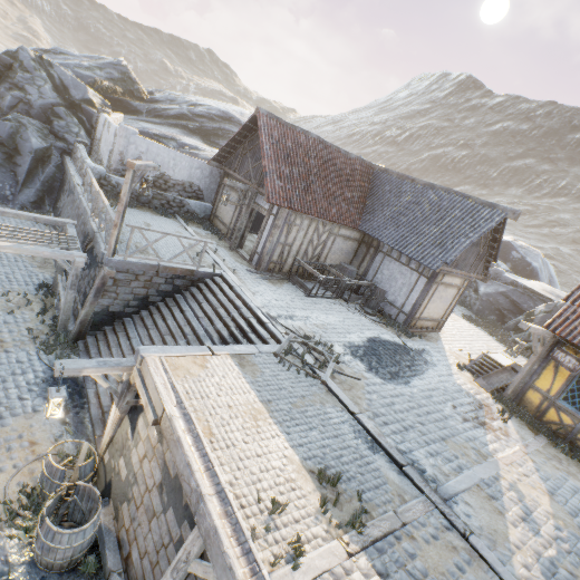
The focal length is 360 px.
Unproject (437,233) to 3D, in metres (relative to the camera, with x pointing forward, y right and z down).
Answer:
(14.98, 6.02, -2.35)

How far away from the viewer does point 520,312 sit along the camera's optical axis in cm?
2415

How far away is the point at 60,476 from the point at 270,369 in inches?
187

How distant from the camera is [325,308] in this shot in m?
14.3

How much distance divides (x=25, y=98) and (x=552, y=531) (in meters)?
28.4

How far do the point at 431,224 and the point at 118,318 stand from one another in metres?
12.9

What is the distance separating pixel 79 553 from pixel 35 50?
37.0m

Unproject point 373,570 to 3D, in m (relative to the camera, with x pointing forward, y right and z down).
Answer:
(5.32, 1.16, 3.98)

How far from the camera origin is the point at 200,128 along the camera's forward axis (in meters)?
28.8

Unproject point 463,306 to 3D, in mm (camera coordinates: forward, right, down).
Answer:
(25665, 11964, 1064)

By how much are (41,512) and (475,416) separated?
36.2 ft

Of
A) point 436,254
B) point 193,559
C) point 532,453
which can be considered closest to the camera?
point 193,559

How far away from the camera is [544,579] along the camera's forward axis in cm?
657

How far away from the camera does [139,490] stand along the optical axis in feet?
22.0

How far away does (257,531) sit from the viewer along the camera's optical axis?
5108 mm

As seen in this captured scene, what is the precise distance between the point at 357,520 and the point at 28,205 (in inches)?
862

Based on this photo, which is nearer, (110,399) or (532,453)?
(110,399)

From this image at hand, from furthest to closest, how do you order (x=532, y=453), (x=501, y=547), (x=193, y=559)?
(x=532, y=453), (x=501, y=547), (x=193, y=559)

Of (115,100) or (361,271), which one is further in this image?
(115,100)

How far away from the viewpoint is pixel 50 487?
687 centimetres

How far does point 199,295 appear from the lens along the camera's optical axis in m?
12.5

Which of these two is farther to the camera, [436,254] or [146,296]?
[436,254]

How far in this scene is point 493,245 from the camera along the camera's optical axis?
15.8 meters
